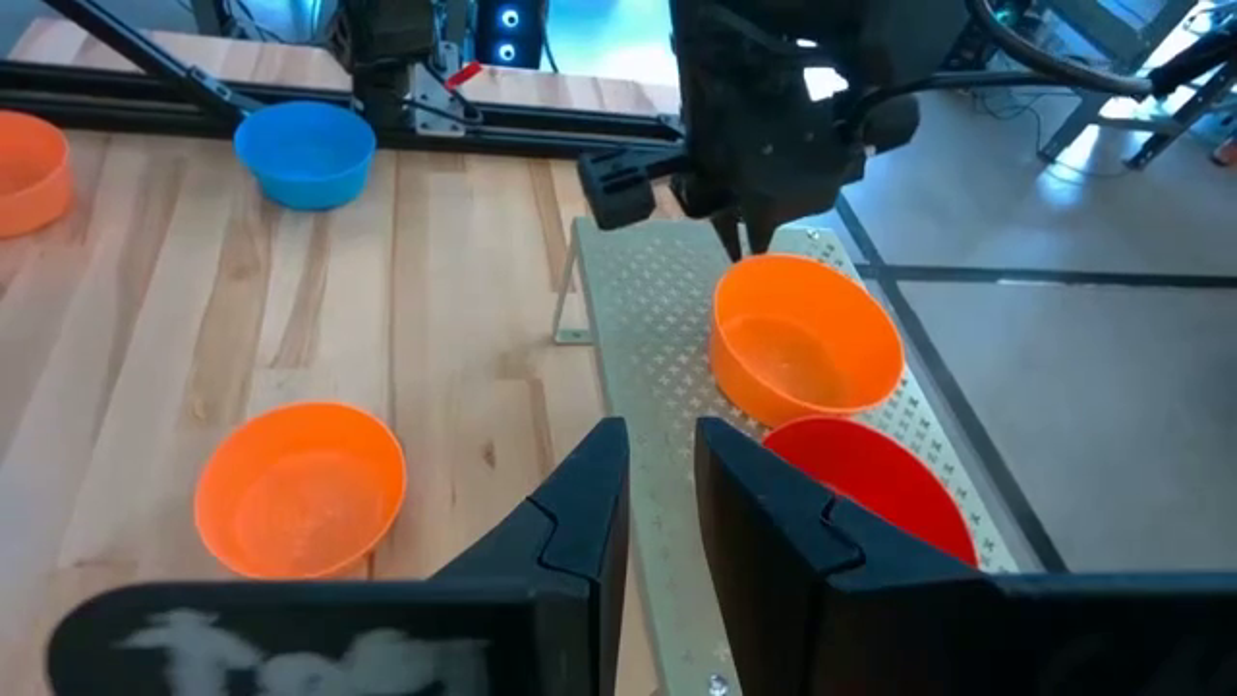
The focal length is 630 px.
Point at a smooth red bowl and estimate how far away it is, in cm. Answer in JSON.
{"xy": [835, 447], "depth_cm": 34.3}
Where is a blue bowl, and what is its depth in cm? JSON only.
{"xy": [306, 144], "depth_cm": 62.7}
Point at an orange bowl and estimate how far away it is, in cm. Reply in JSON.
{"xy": [302, 482], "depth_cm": 42.8}
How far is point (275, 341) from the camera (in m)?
0.499
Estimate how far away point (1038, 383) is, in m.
2.022
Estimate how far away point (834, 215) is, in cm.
238.6
